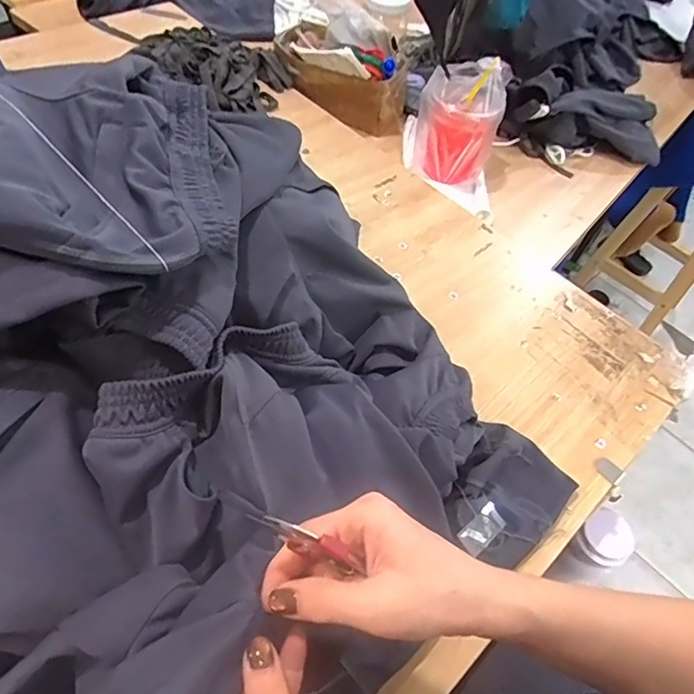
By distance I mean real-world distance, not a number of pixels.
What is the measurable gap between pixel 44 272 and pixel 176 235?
0.082 meters

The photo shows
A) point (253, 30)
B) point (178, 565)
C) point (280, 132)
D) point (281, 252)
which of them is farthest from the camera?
point (253, 30)

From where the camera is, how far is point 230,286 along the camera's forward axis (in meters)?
0.391

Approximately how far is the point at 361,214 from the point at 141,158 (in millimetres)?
415

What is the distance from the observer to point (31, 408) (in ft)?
1.080

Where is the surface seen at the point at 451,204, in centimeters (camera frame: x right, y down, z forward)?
(15.7, -21.3, 77.4)

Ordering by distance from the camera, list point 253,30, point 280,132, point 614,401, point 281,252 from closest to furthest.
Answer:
point 281,252 < point 280,132 < point 614,401 < point 253,30

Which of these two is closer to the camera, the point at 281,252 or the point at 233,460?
the point at 233,460

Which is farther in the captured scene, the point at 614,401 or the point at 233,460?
the point at 614,401

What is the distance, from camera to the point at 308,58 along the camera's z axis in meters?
0.889

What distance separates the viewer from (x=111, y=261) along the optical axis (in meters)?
0.317

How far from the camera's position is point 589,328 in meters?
0.654

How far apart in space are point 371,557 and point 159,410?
0.168 metres

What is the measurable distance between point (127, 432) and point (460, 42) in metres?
1.077

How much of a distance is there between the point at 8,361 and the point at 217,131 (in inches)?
9.76

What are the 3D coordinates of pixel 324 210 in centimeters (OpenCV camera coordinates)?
(-2.1, -12.8, 48.2)

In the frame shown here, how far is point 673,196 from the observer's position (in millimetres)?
1352

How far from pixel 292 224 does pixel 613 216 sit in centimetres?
135.0

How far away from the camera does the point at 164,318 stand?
35.8 centimetres

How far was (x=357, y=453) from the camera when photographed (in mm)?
376

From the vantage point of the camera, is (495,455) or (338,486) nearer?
(338,486)

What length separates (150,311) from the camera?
1.180 feet

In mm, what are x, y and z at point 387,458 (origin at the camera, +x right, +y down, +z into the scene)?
(31, 83, 387)
